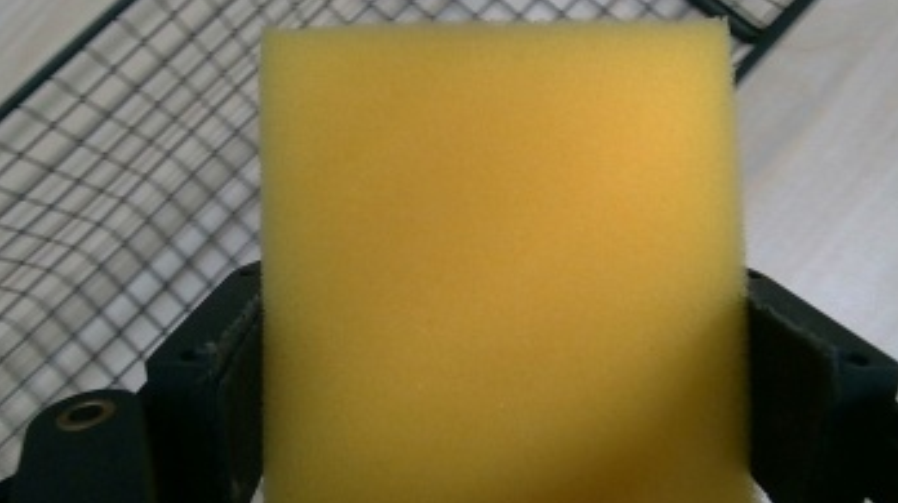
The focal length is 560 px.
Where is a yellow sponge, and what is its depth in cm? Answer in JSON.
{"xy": [501, 292], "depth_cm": 7.5}
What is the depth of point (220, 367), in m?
0.07
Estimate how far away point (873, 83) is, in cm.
22.7
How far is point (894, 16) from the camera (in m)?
0.23
